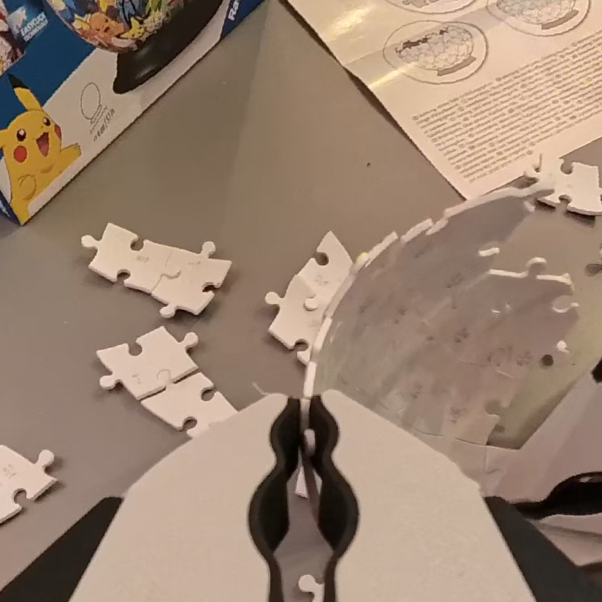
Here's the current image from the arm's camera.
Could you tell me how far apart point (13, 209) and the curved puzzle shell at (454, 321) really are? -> Somewhere around 0.191 m.
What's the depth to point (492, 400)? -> It's 0.217 m away.
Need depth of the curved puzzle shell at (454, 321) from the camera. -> Roughly 0.190 m from the viewpoint.
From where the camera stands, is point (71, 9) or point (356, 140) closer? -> Point (71, 9), by the look of it.
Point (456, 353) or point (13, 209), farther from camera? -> Point (13, 209) is more distant.
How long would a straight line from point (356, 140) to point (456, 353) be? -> Roughly 0.140 m in a straight line.
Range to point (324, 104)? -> Close to 0.317 m.
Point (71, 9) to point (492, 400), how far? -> About 0.219 m.
